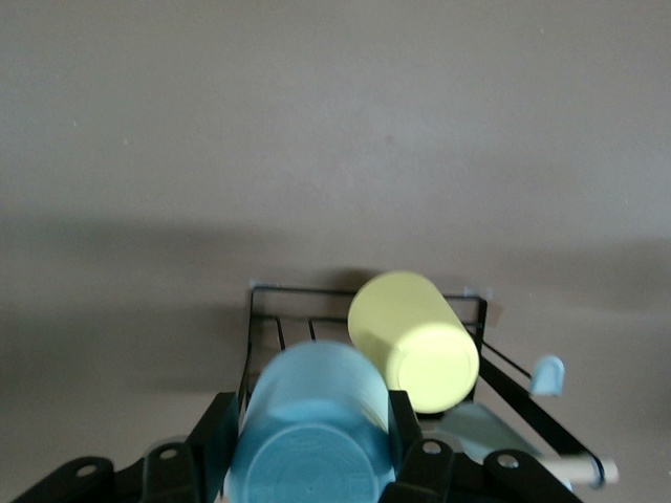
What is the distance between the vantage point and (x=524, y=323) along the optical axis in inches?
16.65

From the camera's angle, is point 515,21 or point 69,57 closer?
point 69,57

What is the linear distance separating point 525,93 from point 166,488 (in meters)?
0.415

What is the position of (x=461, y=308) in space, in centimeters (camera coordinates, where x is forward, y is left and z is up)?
(40.8, -12.4, -5.3)

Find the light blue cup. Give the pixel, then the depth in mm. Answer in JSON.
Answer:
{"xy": [312, 423], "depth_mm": 123}

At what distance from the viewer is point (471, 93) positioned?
0.373m

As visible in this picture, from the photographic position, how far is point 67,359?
35.7 centimetres

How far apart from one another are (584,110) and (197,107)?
0.362 metres

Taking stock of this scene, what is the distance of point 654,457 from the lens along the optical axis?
1.578 feet

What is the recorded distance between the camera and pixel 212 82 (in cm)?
33.7

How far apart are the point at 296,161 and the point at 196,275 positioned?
0.134m

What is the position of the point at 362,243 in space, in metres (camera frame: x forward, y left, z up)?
(0.381, -0.022, 0.012)

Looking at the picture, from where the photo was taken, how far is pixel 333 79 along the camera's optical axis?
352mm

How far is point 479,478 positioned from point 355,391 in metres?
0.048

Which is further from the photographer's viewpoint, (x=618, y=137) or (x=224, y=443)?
(x=618, y=137)

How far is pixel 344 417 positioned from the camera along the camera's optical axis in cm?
12.7

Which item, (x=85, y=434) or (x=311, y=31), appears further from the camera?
(x=85, y=434)

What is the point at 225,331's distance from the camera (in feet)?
1.231
